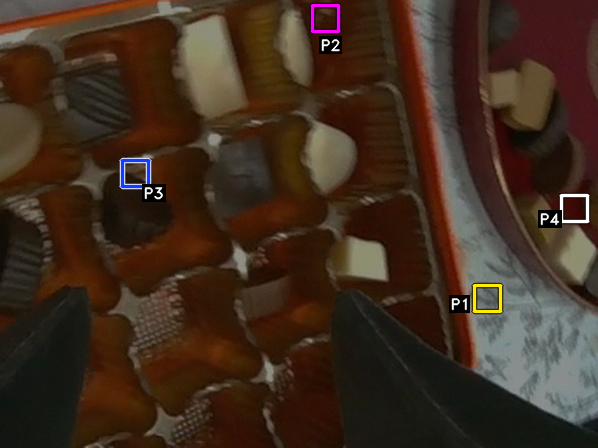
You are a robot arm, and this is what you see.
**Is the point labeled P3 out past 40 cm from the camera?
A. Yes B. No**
B

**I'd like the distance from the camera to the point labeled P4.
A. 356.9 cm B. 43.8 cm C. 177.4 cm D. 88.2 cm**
B

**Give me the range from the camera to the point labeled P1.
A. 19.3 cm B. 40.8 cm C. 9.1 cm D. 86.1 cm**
B

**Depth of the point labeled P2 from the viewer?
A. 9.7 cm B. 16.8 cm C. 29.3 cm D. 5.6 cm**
C

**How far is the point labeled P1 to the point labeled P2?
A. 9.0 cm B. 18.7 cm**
B

